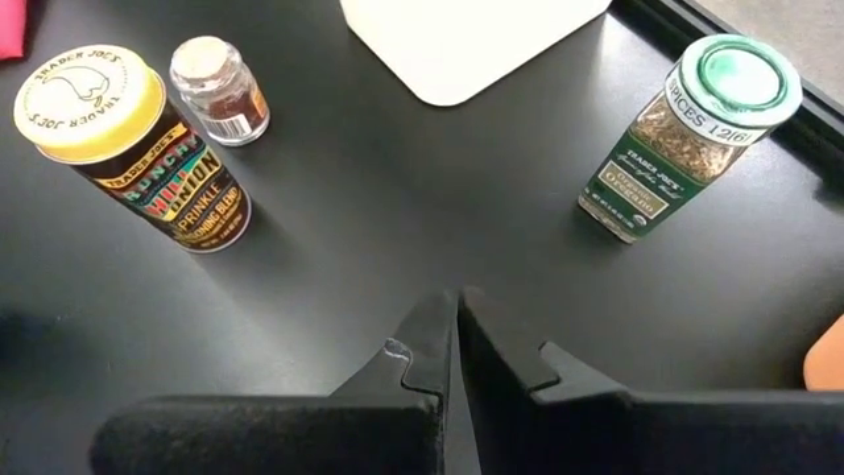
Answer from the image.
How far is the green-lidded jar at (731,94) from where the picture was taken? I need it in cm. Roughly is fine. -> 16 cm
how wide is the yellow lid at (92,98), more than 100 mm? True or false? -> False
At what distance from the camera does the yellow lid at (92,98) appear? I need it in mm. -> 153 mm
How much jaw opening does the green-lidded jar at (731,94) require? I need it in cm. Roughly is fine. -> 4 cm
